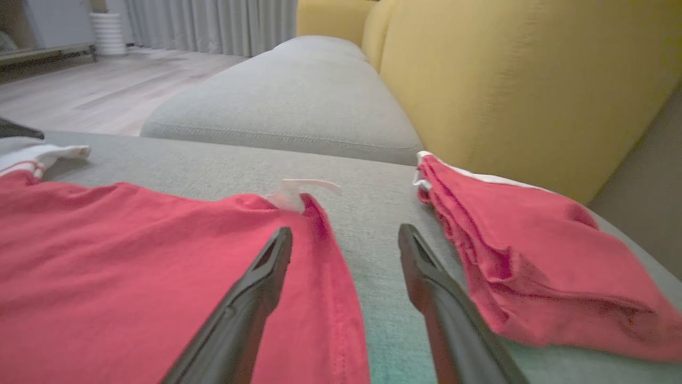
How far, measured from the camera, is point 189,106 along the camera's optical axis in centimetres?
47.7

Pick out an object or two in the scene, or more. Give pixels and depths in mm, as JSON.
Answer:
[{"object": "big yellow back cushion", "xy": [506, 80], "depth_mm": 373}, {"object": "pale wooden floor", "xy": [96, 90], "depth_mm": 1580}, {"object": "white ribbed pot", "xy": [107, 33], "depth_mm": 2303}, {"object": "folded red cloth", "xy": [533, 255], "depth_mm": 149}]

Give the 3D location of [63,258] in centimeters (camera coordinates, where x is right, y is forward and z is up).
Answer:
(-15.4, 13.9, -2.5)

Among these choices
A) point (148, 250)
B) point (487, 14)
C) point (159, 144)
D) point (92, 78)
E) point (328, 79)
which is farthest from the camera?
point (92, 78)

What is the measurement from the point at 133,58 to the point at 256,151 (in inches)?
126.11

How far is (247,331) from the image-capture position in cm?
6.7

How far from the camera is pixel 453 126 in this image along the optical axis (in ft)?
1.53

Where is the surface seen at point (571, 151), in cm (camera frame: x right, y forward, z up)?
(37.3, 41.6, 10.0)

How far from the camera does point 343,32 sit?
223.7cm

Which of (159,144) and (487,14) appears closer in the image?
(159,144)

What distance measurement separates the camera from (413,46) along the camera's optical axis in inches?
29.98

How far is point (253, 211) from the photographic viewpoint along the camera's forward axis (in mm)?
161

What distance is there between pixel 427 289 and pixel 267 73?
76.0 cm

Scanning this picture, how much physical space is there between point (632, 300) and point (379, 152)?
1.272 ft

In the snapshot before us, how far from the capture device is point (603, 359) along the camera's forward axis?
0.461ft

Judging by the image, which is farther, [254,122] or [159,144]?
[254,122]

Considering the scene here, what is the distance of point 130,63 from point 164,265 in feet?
10.10

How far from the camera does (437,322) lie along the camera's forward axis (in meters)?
0.07
